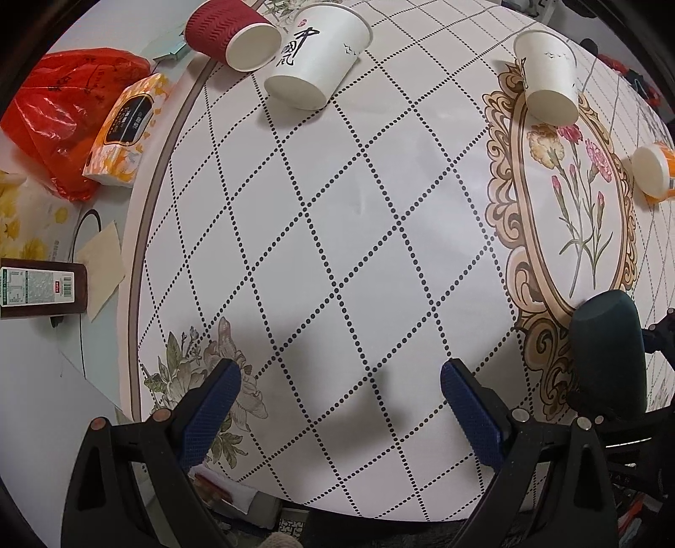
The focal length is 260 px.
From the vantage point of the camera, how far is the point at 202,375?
0.194 meters

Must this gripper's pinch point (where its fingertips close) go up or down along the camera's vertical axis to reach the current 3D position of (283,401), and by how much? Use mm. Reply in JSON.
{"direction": "down", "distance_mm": 53}

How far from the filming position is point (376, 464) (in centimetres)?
17.1

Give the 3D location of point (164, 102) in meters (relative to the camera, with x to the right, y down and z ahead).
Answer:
(-0.203, -0.214, 0.190)

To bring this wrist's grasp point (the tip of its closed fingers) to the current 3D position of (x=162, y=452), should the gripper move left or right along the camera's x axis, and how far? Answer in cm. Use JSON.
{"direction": "left", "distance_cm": 4.9}

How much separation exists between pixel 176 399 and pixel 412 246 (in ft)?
0.828

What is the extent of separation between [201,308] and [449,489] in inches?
10.50

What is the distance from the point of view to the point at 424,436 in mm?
166

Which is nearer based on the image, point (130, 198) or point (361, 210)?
point (361, 210)

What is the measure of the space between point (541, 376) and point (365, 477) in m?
0.166

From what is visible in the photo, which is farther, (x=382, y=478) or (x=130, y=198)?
(x=130, y=198)

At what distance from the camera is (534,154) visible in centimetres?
15.3

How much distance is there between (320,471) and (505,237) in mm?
237

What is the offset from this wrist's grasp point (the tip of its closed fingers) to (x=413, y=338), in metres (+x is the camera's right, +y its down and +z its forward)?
(0.051, 0.001, 0.039)

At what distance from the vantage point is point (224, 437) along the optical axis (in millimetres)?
191

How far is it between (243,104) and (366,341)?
0.242 m

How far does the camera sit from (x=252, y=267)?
188 millimetres

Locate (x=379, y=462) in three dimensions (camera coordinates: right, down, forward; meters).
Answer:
(0.032, 0.140, 0.171)

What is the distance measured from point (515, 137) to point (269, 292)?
9.57 inches

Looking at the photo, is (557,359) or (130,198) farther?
(130,198)

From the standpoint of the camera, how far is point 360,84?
17.6 cm

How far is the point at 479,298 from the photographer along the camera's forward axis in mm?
163

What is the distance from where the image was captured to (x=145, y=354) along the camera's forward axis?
0.678 feet

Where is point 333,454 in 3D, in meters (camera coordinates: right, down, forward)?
(-0.004, 0.134, 0.176)

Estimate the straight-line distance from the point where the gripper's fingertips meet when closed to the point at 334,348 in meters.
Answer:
0.048
